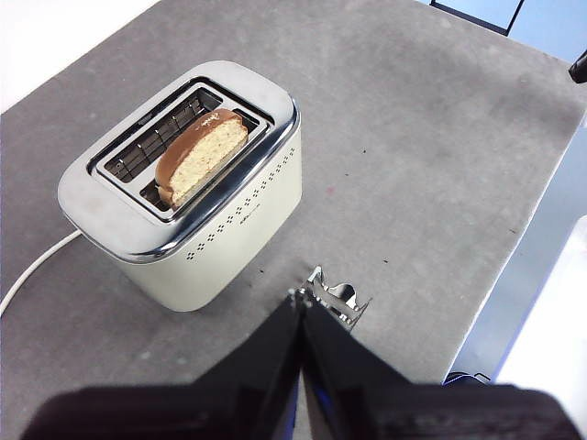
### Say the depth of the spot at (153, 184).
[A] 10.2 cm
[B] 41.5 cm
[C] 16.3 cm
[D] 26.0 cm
B

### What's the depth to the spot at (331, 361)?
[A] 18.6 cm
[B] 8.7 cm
B

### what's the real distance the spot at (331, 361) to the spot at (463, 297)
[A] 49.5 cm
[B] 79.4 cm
A

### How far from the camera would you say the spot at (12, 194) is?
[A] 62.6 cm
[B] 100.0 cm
A

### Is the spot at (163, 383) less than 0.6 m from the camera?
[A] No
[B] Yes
B

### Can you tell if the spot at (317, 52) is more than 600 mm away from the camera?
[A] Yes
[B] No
A

